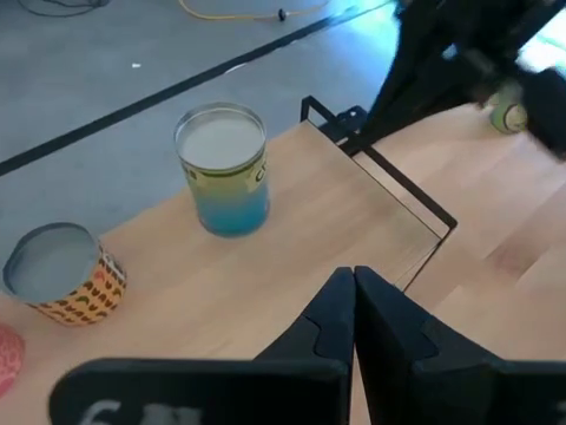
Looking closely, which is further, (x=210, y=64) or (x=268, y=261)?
(x=210, y=64)

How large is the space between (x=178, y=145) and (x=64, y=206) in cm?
149.9

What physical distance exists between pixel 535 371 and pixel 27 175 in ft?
6.38

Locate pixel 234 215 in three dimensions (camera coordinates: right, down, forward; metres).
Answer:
(-0.040, 0.002, 0.321)

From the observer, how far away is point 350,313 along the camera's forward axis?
2.94 inches

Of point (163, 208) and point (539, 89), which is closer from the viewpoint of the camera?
point (539, 89)

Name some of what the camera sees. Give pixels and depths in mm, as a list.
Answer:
- orange can [57,274]: 273 mm
- blue-and-yellow can [223,169]: 273 mm

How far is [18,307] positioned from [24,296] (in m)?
0.07

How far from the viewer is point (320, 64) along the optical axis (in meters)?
2.12

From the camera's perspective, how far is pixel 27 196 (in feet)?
5.21

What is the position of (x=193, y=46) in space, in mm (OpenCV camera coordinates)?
(-489, -918, 2160)

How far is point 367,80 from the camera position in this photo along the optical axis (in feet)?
6.73

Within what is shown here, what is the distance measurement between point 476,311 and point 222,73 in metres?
1.88

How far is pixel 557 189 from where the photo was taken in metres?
0.57

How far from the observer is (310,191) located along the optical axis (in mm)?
377

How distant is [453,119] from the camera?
64.4cm

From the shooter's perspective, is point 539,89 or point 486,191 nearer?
point 539,89

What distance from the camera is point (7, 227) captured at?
59.56 inches
